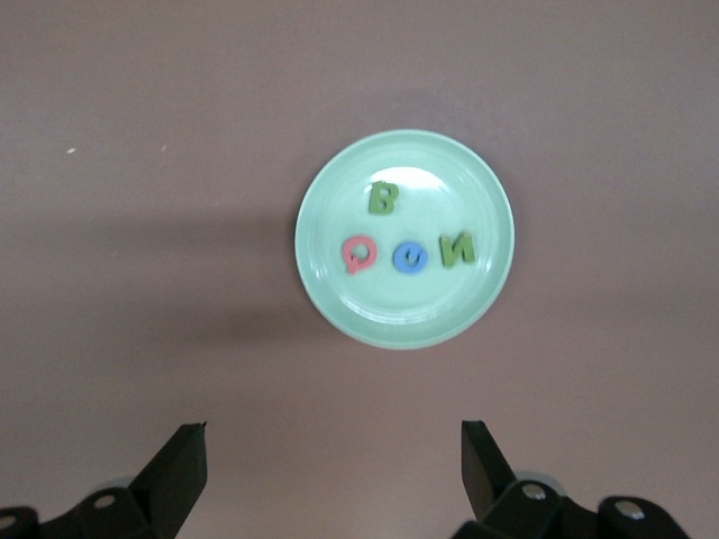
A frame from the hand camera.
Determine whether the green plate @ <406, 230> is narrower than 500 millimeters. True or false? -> True.
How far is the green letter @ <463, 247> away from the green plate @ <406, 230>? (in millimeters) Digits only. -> 56
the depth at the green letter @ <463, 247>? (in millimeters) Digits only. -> 410
